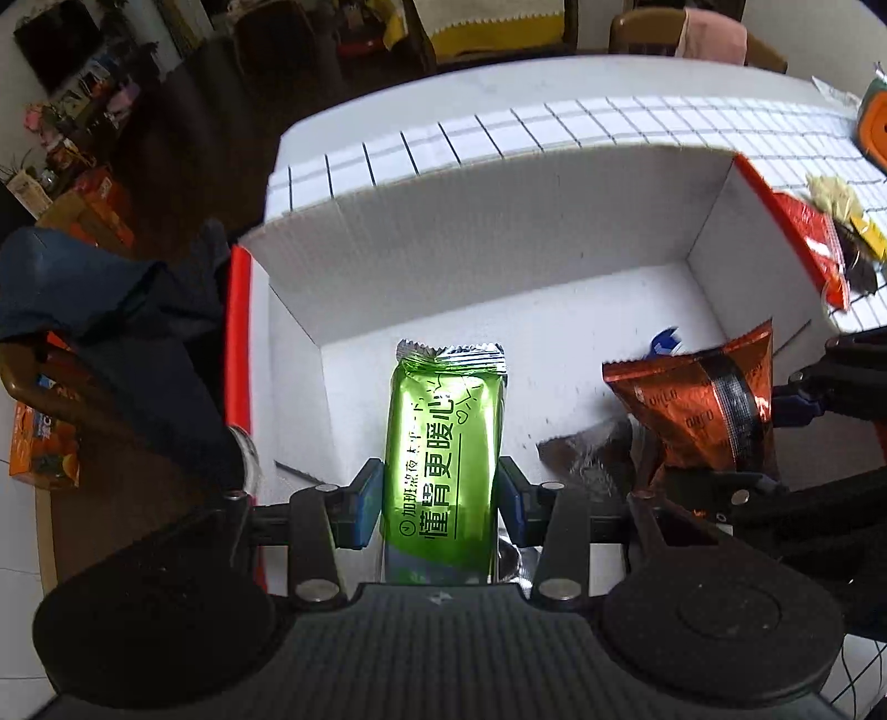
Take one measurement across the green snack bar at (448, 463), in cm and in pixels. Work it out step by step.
Actual size: about 4.1 cm
Endpoints: (384, 460), (496, 466)
Size in pixels = sqrt((496 - 384)^2 + (466 - 460)^2) = 112 px
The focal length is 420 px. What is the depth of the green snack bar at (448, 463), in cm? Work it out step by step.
Distance = focal length * actual size / size in pixels = 420 * 4.1 / 112 = 15.4 cm
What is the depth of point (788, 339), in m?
0.17
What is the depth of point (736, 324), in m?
0.22
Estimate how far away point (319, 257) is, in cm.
19.9
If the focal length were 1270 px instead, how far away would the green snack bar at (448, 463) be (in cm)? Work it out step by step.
Distance = focal length * actual size / size in pixels = 1270 * 4.1 / 112 = 46.5 cm
